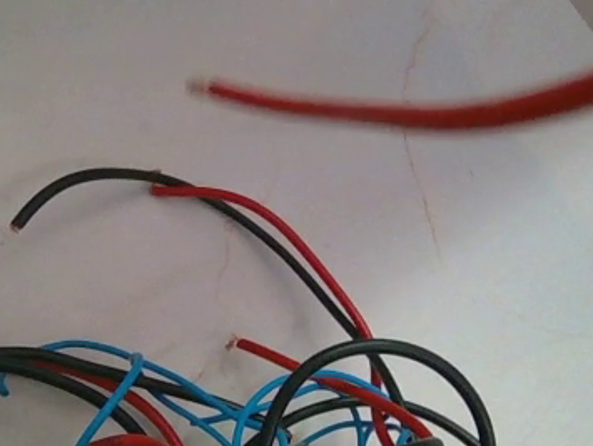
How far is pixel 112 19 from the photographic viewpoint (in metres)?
0.230

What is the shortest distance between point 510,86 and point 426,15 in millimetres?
65

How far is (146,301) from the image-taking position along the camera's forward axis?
0.185 meters

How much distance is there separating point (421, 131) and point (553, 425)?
0.443 feet

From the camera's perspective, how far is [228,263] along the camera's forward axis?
0.690ft

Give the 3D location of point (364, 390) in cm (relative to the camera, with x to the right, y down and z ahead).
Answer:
(1.8, 4.3, 17.1)

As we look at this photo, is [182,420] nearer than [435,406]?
Yes

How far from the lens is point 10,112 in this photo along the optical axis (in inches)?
7.36

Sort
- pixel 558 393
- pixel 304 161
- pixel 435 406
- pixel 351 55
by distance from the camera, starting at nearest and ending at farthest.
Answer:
pixel 435 406 → pixel 304 161 → pixel 558 393 → pixel 351 55

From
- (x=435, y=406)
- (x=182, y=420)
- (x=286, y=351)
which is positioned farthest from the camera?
(x=435, y=406)

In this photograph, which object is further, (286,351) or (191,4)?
(191,4)

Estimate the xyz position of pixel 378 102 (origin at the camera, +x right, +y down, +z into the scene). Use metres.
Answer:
(0.036, -0.054, 0.305)

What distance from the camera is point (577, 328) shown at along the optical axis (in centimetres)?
31.7

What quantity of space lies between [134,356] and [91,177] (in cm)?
5.6

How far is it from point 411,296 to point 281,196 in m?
0.065

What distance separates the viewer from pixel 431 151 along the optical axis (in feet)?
1.025

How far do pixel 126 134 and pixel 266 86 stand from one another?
0.074 metres

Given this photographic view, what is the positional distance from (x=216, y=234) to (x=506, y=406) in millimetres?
135

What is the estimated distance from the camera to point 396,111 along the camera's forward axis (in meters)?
0.297

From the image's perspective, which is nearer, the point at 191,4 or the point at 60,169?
the point at 60,169

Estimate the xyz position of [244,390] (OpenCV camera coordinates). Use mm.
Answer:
(-15, 49, 191)

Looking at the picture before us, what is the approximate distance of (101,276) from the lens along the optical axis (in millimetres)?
180

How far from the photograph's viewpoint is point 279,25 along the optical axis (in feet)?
0.946
